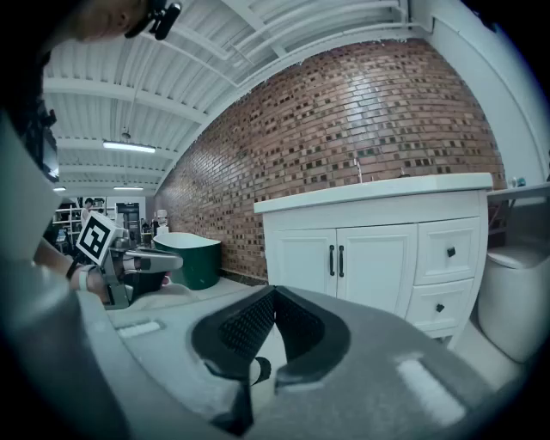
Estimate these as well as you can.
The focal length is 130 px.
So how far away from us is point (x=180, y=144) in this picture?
255.7 centimeters.

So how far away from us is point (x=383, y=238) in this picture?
36.9 centimeters.

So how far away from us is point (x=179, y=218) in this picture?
247.8 centimeters.

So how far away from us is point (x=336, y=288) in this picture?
46.3 centimeters.

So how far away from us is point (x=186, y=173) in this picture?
222.2 centimeters.

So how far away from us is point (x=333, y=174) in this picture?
88.5 centimeters.

